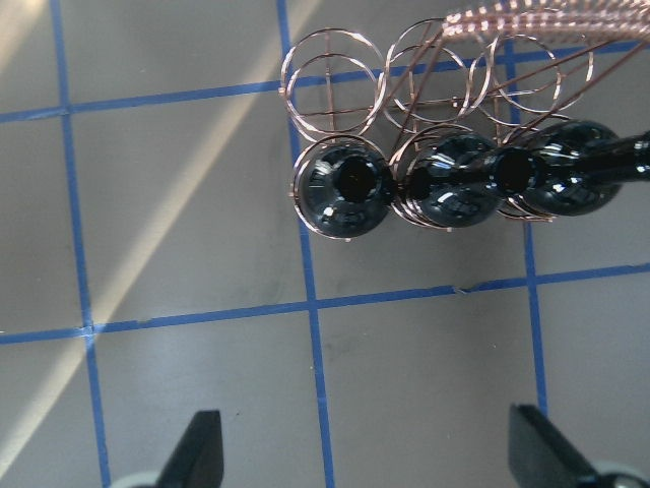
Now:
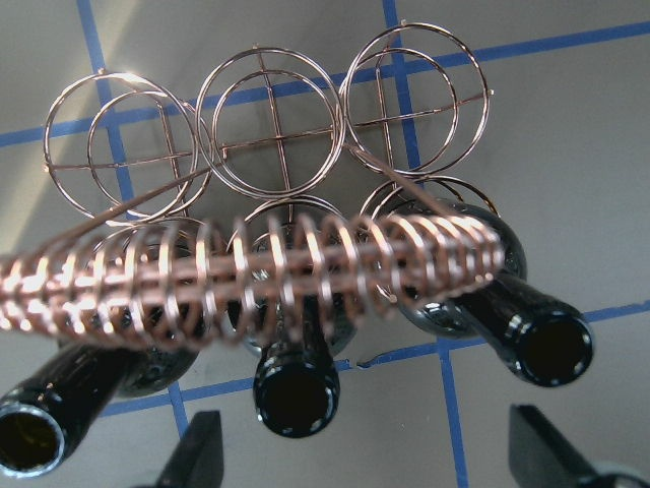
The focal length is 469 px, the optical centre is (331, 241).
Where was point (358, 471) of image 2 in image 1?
[454, 383]
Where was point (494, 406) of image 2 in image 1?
[572, 337]
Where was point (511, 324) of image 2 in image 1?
[636, 148]
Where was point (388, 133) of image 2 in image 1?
[496, 107]
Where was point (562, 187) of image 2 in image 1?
hidden
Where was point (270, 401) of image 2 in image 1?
[496, 174]
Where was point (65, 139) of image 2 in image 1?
[253, 96]
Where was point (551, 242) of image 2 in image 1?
[624, 202]
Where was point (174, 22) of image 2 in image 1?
[343, 16]
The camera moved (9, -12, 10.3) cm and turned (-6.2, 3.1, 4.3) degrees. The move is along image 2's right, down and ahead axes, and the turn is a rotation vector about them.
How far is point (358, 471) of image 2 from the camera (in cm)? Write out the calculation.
Match in image 1: (454, 383)
Lens distortion: small
Corrected for the turn = (454, 383) rotated by (6.2, -3.1, -4.3) degrees = (433, 320)
Shift in y = 320 - 471 = -151 px
Pixels from centre = 320 - 241 = 79 px
Depth = (focal length * move down - pixels from centre * move ahead) / shift = (469 * (-12) - 79 * 10.3) / (-151) = (-5628 - 813.7) / (-151) = -6441.7 / (-151) = 42.7 cm
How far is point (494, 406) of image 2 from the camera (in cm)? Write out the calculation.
Match in image 1: (572, 337)
Lens distortion: small
Corrected for the turn = (572, 337) rotated by (6.2, -3.1, -4.3) degrees = (542, 267)
Shift in y = 267 - 406 = -139 px
Pixels from centre = 267 - 241 = 26 px
Depth = (focal length * move down - pixels from centre * move ahead) / shift = (469 * (-12) - 26 * 10.3) / (-139) = (-5628 - 267.8) / (-139) = -5895.8 / (-139) = 42.4 cm
